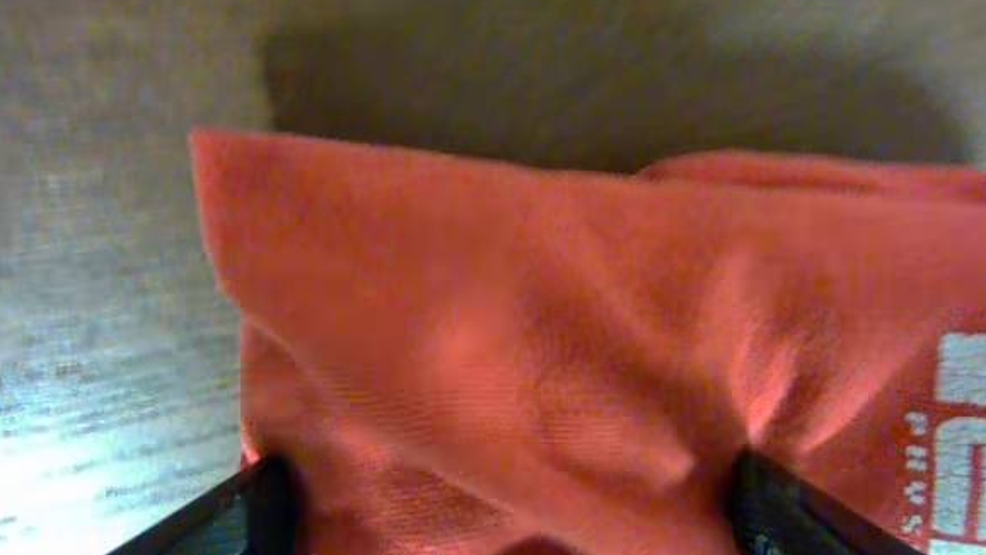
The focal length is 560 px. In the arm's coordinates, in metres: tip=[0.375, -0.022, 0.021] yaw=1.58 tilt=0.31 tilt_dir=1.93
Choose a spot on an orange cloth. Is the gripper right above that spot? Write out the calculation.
Orange cloth: pixel (531, 321)
Spot straight below the gripper: (510, 484)
Gap right in the image ≈ 0.004 m
Gap up in the image ≈ 0.029 m
Image right, in the arm's axes = (cos(yaw), sin(yaw)) = (cos(1.58), sin(1.58)) = (-0.009, 1.000)
Image up, in the arm's axes = (-sin(yaw), cos(yaw)) = (-1.000, -0.009)
Move = gap right × image right + gap up × image up = 0.004 × (-0.009, 1.000) + 0.029 × (-1.000, -0.009) = (-0.029, 0.004) m
Goal = tip + move = (0.375, -0.022) + (-0.029, 0.004) = (0.346, -0.018) m
Length of the move = √((-0.029)² + 0.004²) = 0.029 m
Lined up (within 0.02 m)? 0.029 ≥ 0.02, so no
